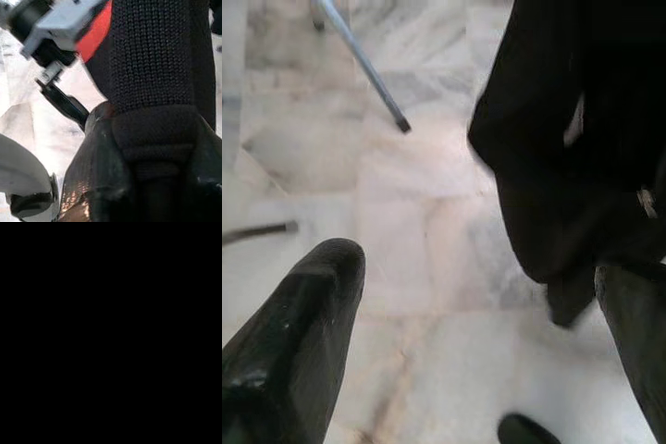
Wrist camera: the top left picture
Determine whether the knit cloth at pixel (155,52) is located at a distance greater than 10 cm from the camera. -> no
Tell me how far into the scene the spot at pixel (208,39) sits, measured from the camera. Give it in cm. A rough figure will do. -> about 10 cm
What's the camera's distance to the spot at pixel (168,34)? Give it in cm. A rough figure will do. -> about 7 cm
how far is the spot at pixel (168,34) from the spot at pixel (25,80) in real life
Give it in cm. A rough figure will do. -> about 114 cm
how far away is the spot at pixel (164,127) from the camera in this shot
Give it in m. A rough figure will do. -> about 0.06 m
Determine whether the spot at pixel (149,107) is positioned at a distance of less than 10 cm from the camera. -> yes
